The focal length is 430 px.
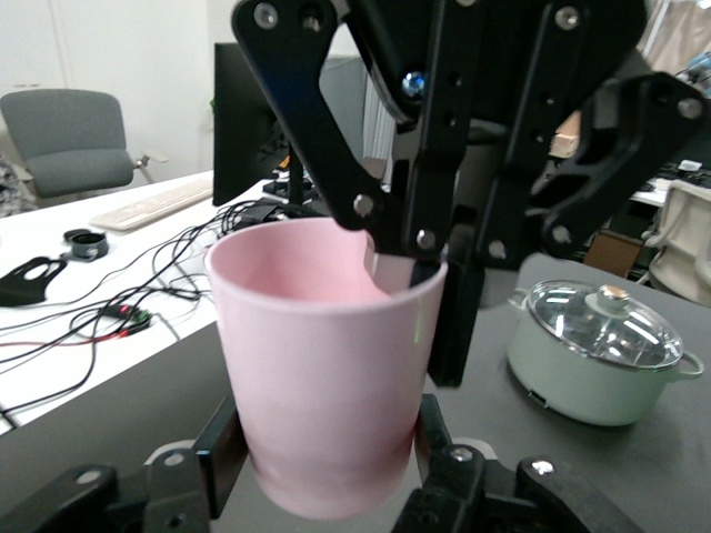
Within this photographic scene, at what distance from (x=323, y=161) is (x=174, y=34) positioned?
264.9cm

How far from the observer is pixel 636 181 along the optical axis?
121mm

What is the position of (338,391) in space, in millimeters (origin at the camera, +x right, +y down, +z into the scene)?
(-5, 29, 102)

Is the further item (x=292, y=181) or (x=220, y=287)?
(x=292, y=181)

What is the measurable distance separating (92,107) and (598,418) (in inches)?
85.09

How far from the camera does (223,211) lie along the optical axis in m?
1.23

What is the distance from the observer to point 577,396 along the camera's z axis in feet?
2.13

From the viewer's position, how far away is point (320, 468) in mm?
117

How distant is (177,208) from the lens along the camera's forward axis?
1204 millimetres

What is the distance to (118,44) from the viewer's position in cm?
204.7

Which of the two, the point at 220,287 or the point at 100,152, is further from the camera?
the point at 100,152

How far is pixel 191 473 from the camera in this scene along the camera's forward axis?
0.361ft

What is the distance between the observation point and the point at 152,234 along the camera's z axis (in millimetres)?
1071

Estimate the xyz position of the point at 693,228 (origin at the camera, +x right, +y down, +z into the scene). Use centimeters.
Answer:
(131.7, -16.8, 167.8)

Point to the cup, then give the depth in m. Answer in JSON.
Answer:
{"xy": [321, 378], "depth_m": 0.100}

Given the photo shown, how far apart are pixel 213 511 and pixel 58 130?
7.080ft

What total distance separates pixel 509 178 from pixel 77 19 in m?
2.44

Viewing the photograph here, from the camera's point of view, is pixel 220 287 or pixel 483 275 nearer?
pixel 220 287
